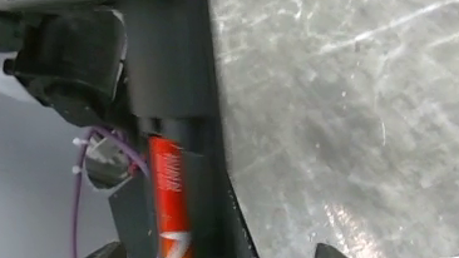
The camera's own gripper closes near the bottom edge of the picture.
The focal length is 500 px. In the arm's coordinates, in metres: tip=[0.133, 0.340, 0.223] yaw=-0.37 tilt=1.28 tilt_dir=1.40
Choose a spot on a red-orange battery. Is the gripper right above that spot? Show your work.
Red-orange battery: pixel (167, 158)
Where the gripper would land: (218, 254)
Gap right in the picture: about 0.004 m
Gap up in the picture: about 0.021 m
Picture right, in the arm's axes = (cos(yaw), sin(yaw)) = (cos(-0.37), sin(-0.37)) = (0.932, -0.362)
Picture up, in the arm's axes = (-sin(yaw), cos(yaw)) = (0.362, 0.932)
Move = gap right * picture right + gap up * picture up = 0.004 * (0.932, -0.362) + 0.021 * (0.362, 0.932) = (0.011, 0.018) m
Target = tip + move = (0.133, 0.340) + (0.011, 0.018) = (0.144, 0.358) m
Distance to move = sqrt(0.011^2 + 0.018^2) = 0.021 m
Lined up (within 0.02 m)? 0.021 >= 0.02, so no
